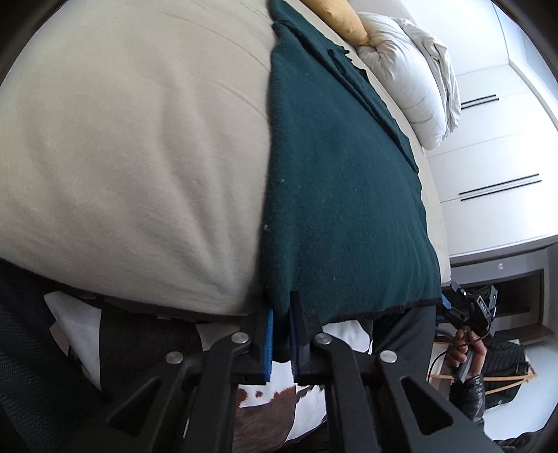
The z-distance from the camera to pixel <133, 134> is 7 centimeters.
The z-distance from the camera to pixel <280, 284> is 11 centimeters.
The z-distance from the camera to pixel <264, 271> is 11 centimeters.
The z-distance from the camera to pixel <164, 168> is 7 centimeters.
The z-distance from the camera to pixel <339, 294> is 15 centimeters.
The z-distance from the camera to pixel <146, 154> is 7 centimeters.
